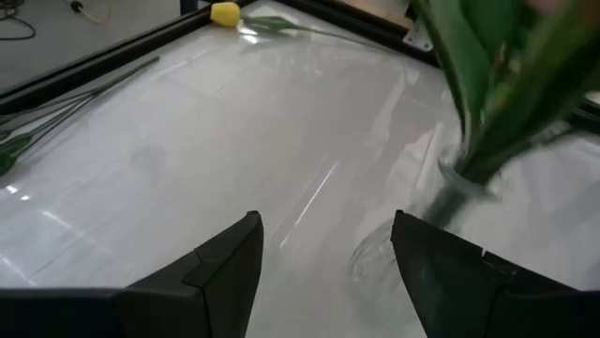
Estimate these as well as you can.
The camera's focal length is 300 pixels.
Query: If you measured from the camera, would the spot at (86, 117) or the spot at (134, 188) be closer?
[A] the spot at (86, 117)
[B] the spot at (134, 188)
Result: B
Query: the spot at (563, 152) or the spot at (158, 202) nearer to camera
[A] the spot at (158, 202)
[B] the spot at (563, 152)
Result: A
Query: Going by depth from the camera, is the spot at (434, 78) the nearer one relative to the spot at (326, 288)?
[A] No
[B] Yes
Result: A
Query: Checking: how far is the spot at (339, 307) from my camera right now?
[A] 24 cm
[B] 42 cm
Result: A
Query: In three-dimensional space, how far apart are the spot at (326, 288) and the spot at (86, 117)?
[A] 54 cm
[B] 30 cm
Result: B
